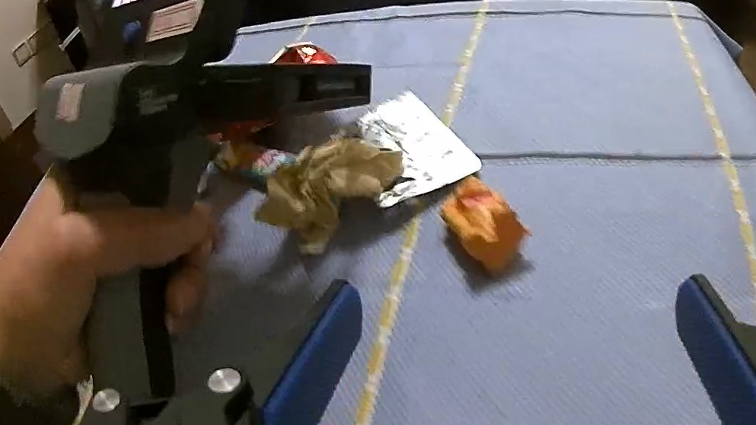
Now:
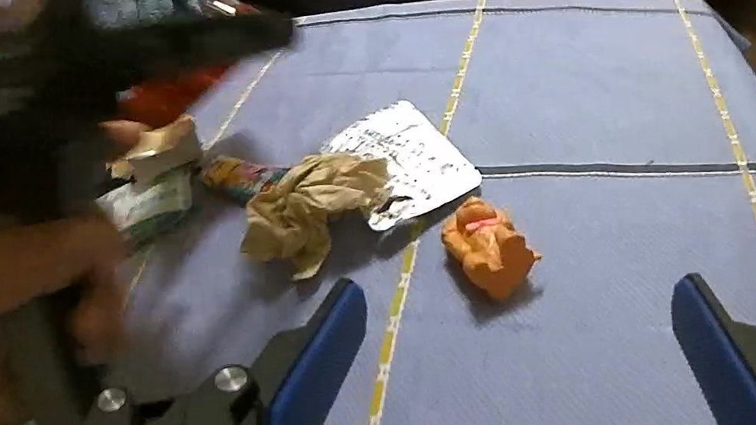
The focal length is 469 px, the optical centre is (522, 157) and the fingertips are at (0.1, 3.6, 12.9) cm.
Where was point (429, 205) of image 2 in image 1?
[430, 186]
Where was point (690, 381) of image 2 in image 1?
[686, 366]
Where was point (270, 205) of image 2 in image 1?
[288, 179]
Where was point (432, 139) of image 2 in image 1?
[435, 129]
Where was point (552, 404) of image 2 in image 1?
[541, 370]
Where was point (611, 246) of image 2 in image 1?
[600, 233]
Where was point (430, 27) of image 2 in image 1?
[435, 28]
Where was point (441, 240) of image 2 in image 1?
[441, 216]
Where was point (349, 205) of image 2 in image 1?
[363, 192]
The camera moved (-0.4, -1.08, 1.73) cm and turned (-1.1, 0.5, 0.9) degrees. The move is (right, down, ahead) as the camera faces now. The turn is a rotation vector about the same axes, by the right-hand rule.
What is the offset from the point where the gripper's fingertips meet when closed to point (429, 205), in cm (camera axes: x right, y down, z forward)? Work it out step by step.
Same point in image 1: (430, 186)
Lens distortion: small
With the camera's turn undone = (430, 186) rotated by (1.1, -0.5, -0.9) degrees = (426, 178)
Disparity in y = 178 − 205 = -27 px
Pixels from centre = 178 − 157 = 21 px
Depth = (focal length × move down − pixels from centre × move ahead) / disparity = (469 × (-1.08) − 21 × 1.73) / (-27) = (-506.52 − 36.33) / (-27) = -542.85 / (-27) = 20.1 cm
Right of the camera = (x − centre x) × depth / focal length = (429 − 522) × 20.1 / 469 = -4.0 cm
Down from the camera = (y − centre y) × depth / focal length = (205 − 157) × 20.1 / 469 = 2.1 cm
From the fingertips = (right, down, depth) − fingertips = (-4.0, 2.1, 20.1) − (0.1, 3.6, 12.9) = (-4.1, -1.5, 7.2) cm
Between the fingers? no
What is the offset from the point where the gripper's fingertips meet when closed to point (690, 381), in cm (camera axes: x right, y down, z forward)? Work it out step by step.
Same point in image 1: (686, 366)
Lens distortion: too large to triangulate
Depth by eye ≈ 14.8 cm
Right of the camera ≈ 6.1 cm
Down from the camera ≈ 8.1 cm
From the fingertips = (right, down, depth) − fingertips = (6.1, 8.1, 14.8) − (0.1, 3.6, 12.9) = (6.0, 4.5, 1.9) cm
Between the fingers? no
